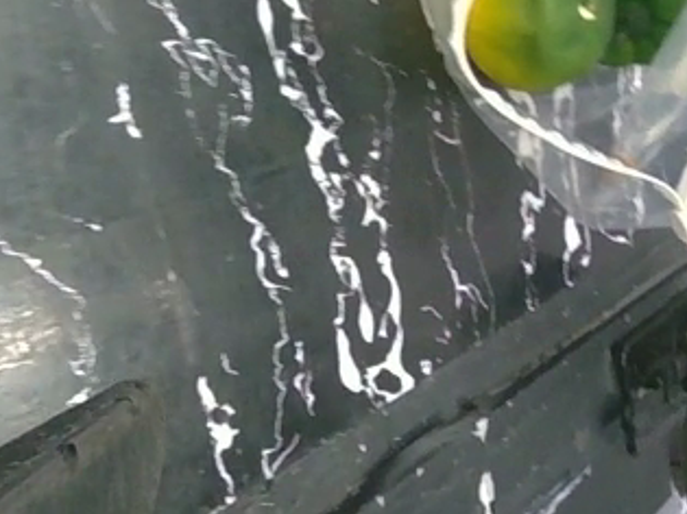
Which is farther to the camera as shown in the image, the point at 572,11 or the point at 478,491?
the point at 478,491

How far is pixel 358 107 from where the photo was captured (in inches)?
14.43

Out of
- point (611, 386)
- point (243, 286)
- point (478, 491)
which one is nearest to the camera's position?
point (243, 286)

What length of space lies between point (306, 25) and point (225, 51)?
0.134 feet

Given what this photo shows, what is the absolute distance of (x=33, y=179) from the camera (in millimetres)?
270

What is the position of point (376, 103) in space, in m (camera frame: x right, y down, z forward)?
(0.014, -0.060, 0.374)

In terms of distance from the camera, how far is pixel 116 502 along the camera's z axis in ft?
0.422

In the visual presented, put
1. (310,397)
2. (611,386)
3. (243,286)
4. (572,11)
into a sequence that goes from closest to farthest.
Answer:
1. (243,286)
2. (310,397)
3. (572,11)
4. (611,386)

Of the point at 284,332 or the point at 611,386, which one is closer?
the point at 284,332

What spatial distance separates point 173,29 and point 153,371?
107mm

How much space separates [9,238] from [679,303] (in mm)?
425

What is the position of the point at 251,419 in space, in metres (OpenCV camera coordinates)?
(-0.031, 0.056, 0.327)

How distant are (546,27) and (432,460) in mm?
189

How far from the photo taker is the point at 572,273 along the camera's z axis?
0.488 metres

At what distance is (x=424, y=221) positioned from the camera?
395 mm

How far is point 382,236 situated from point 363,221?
0.043ft

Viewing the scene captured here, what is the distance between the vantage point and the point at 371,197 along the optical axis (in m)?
0.372

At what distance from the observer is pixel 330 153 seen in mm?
356

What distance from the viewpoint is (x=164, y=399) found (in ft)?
0.987

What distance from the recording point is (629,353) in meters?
0.521

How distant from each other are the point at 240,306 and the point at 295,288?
1.01 inches

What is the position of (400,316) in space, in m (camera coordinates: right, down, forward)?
(0.024, 0.025, 0.384)

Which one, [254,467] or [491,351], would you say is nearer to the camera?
[254,467]
